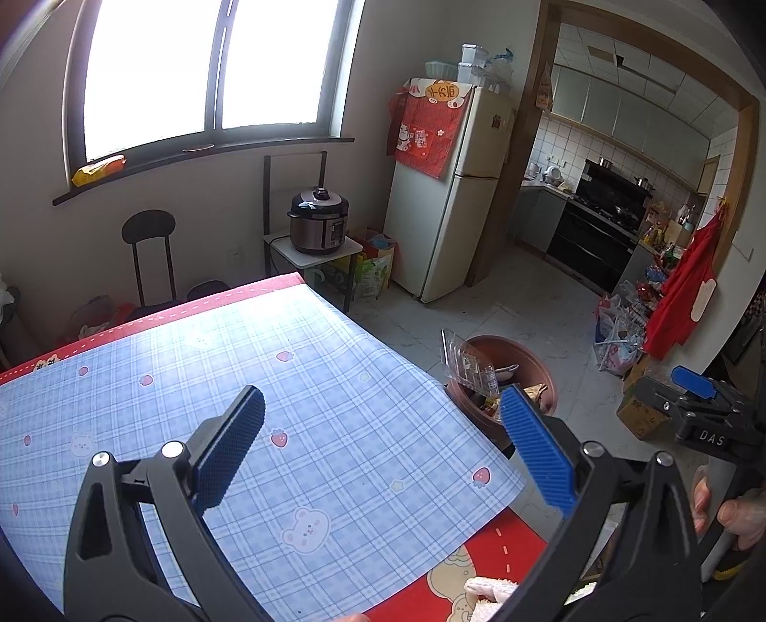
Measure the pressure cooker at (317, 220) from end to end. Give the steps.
True span: about 27.0 cm
Opposite edges: (289, 220), (347, 220)
Span in pixels = 347 - 289 = 58 px
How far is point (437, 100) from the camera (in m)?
1.291
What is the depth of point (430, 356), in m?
1.589
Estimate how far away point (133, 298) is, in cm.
103.4
